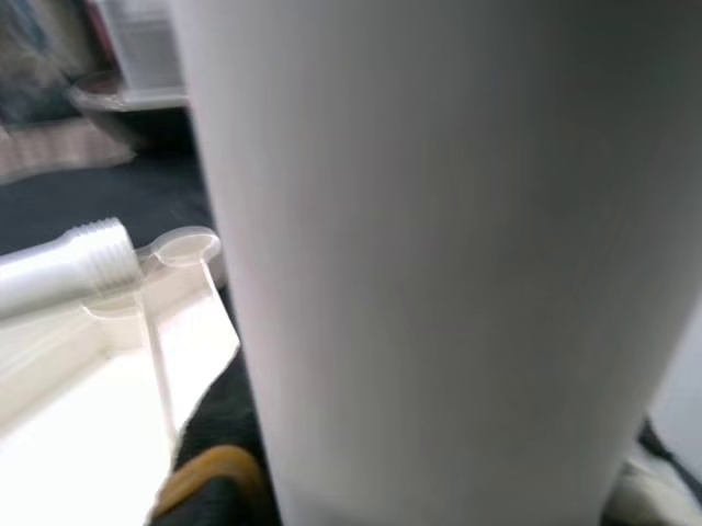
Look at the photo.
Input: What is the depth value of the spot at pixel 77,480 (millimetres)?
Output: 207
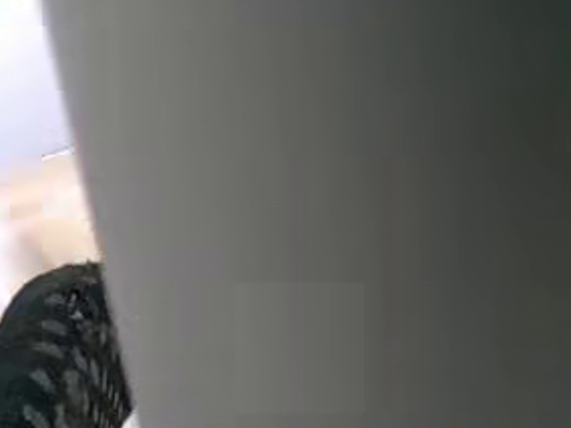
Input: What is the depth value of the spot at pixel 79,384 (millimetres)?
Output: 70
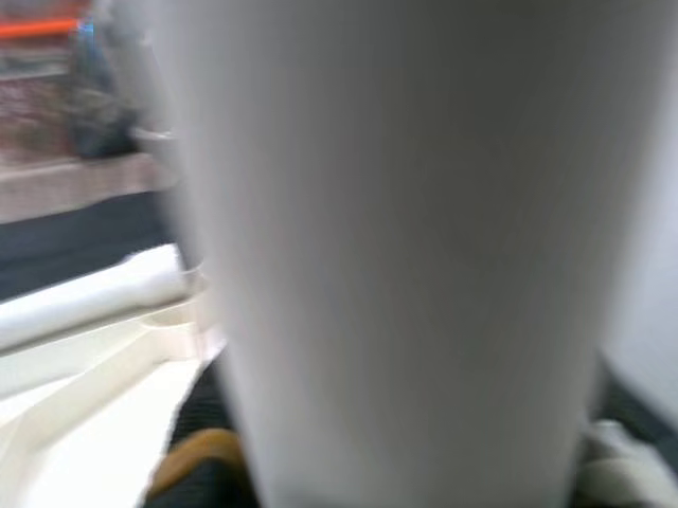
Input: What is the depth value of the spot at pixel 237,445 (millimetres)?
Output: 69
